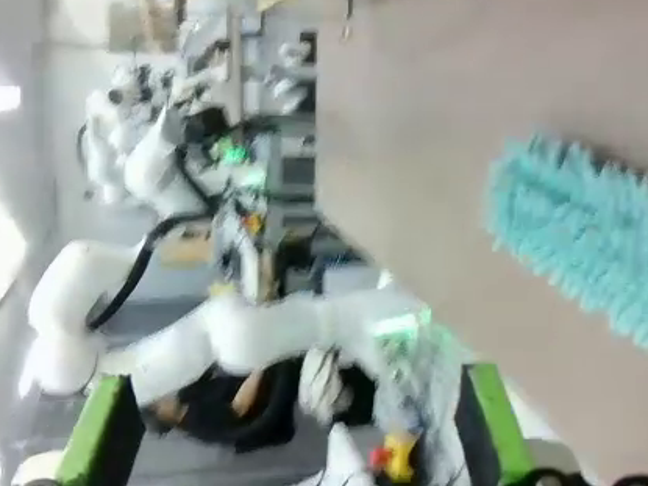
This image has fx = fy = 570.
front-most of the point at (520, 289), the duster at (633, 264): The duster at (633, 264)
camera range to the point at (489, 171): 56 cm
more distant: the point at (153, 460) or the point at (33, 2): The point at (33, 2)
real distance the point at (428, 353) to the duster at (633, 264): 68 cm
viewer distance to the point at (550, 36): 44 cm
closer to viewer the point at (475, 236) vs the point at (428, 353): The point at (475, 236)
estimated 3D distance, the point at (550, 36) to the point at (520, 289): 24 cm
